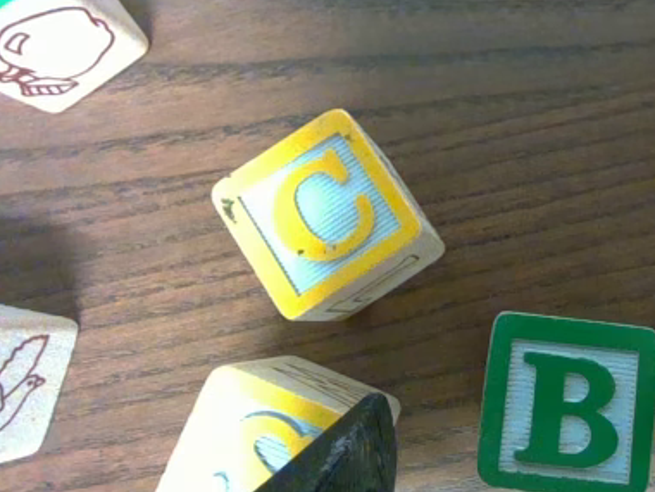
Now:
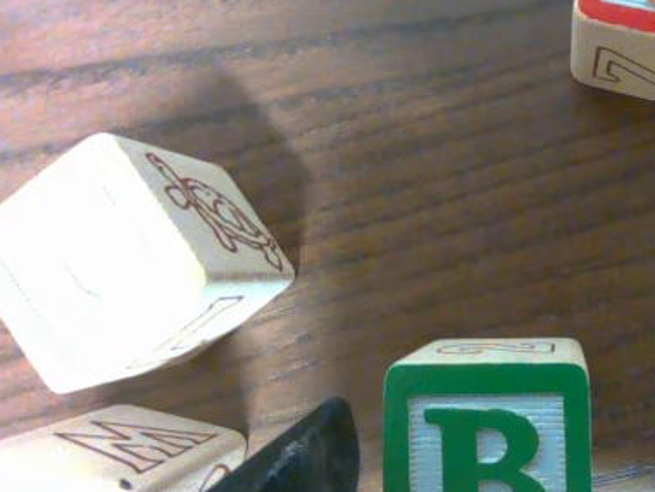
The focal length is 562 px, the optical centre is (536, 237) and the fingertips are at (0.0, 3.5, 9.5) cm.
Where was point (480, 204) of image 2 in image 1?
[605, 198]
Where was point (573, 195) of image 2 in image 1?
out of view
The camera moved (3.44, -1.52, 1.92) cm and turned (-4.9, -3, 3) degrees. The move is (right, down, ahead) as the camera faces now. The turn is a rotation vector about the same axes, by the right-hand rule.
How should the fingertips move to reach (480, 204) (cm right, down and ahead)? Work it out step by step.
Match in image 1: (605, 198)
Lens distortion: small
With the camera's turn undone = (605, 198) rotated by (4.9, 3, -3) degrees = (632, 144)
Disparity in x = 632 - 480 = 152 px
Pixels from centre = 632 - 536 = 96 px
Depth = (focal length × move right - pixels from centre × move ahead) / disparity = (562 × 3.44 - 96 × 1.92) / 152 = (1933.28 - 184.32) / 152 = 1748.96 / 152 = 11.5 cm
Right of the camera = (x - centre x) × depth / focal length = (480 - 536) × 11.5 / 562 = -1.1 cm
Down from the camera = (y - centre y) × depth / focal length = (204 - 237) × 11.5 / 562 = -0.7 cm
Offset = (right, down, depth) - fingertips = (-1.1, -0.7, 11.5) - (0.0, 3.5, 9.5) = (-1.1, -4.2, 2.0) cm
If I closed now, would that point be between the fingertips? no
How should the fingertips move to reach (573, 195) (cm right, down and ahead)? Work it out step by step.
Match in image 1: out of view, so can't triangulate
Estimated depth ≈ 11.3 cm
Right of the camera = (x - centre x) × depth / focal length = (573 - 536) × 11.3 / 562 = 0.7 cm
Down from the camera = (y - centre y) × depth / focal length = (195 - 237) × 11.3 / 562 = -0.8 cm
Offset = (right, down, depth) - fingertips = (0.7, -0.8, 11.3) - (0.0, 3.5, 9.5) = (0.7, -4.3, 1.8) cm
If I closed now, would that point be between the fingertips? no
